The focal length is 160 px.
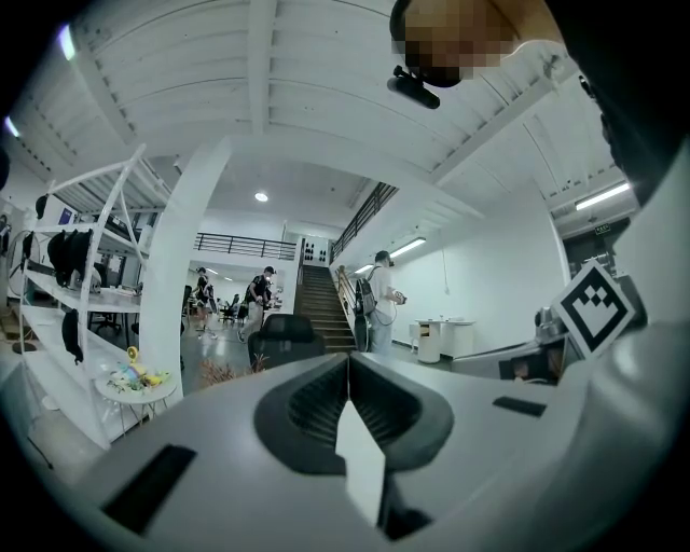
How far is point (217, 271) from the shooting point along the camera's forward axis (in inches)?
213.71

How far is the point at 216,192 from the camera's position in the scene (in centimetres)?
488.2

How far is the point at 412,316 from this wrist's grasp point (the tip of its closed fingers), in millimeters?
3898

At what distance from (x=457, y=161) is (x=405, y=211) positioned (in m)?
1.280

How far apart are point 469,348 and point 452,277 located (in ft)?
4.283

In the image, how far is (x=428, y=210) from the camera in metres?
2.470

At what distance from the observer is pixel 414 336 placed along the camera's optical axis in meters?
2.509

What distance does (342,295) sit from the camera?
4.713 m

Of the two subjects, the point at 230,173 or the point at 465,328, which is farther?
the point at 230,173

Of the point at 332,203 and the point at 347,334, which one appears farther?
the point at 332,203

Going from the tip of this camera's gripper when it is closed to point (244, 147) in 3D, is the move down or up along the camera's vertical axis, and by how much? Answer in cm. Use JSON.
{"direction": "up", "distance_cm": 129.2}

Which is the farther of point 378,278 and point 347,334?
point 347,334

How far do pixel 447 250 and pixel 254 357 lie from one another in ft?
11.013

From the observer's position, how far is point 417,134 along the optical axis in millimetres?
1230

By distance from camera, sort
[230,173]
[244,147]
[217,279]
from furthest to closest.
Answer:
[217,279] > [230,173] > [244,147]

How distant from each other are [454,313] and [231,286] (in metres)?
7.316

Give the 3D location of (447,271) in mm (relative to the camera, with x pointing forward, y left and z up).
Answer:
(2812, -1935, 84)

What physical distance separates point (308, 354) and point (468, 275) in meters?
2.759

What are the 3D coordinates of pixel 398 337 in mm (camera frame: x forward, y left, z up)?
(3927, -1333, -1610)

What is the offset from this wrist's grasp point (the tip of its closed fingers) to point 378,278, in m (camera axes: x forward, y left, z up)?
(1.661, -0.350, 0.018)

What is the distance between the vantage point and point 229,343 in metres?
2.765

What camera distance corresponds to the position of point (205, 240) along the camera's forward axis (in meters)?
4.888

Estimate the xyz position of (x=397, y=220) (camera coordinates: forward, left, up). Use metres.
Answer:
(2.864, -0.944, 1.026)

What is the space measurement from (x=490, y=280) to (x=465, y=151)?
6.137 ft

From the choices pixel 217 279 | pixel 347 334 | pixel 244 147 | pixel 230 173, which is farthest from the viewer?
pixel 217 279

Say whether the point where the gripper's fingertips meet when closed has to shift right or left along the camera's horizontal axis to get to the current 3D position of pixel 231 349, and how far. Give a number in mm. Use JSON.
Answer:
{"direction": "left", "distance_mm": 2108}

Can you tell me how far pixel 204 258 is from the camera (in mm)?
4808
